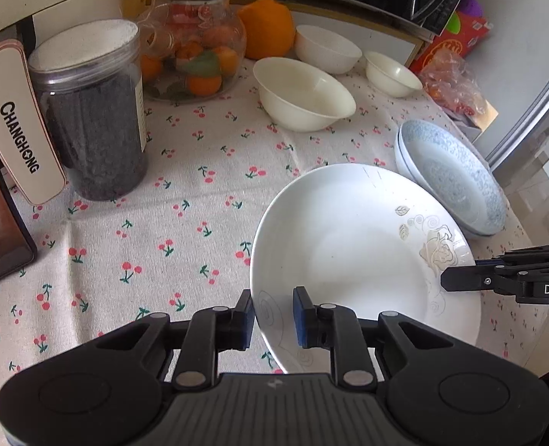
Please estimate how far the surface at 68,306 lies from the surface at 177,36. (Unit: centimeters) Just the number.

23.4

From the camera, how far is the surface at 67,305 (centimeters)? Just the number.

13.9

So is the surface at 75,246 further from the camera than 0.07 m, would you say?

yes

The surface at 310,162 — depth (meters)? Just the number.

0.258

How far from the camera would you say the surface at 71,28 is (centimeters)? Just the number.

11.4

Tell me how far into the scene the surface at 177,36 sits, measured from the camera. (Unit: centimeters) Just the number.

20.4

